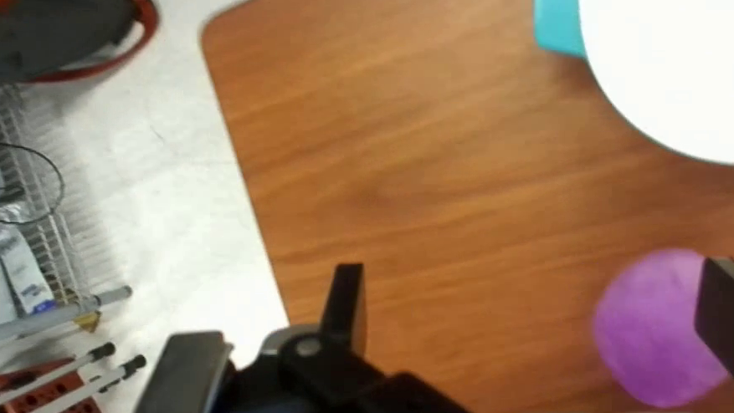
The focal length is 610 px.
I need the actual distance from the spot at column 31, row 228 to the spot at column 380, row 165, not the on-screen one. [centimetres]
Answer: 120.8 centimetres
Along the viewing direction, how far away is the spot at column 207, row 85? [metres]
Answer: 1.285 metres
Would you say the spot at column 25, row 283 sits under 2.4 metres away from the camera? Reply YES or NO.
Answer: YES
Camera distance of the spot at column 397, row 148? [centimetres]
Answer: 35.2 centimetres
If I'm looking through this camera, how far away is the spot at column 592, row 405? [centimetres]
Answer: 31.9 centimetres
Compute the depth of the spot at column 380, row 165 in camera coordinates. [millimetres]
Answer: 357 millimetres
